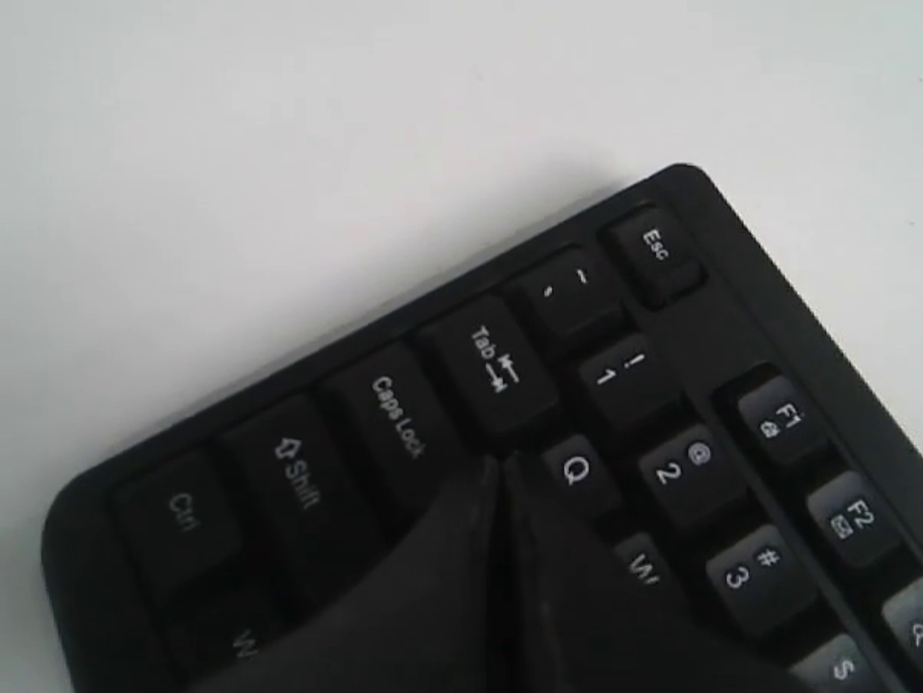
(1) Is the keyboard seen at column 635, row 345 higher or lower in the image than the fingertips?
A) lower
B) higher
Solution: B
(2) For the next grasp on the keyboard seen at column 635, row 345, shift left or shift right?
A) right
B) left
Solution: A
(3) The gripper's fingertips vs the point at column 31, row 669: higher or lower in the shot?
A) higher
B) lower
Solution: A
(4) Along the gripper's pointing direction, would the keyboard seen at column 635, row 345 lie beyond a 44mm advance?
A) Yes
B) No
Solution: B
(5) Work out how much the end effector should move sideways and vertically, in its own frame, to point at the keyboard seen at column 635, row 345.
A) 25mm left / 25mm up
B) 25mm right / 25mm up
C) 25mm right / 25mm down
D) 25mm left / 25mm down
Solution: B
